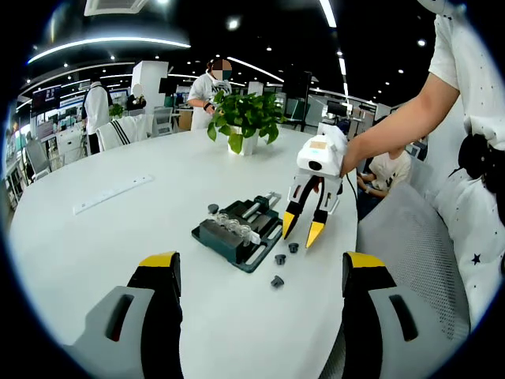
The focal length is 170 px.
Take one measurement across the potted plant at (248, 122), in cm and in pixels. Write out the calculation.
True size ≈ 28.9 cm
Endpoints: (211, 120), (277, 125)
Size in pixels = √((277 − 211)² + (125 − 120)²) = 66 px
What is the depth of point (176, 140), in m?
0.945
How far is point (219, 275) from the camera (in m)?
0.225
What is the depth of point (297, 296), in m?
0.202
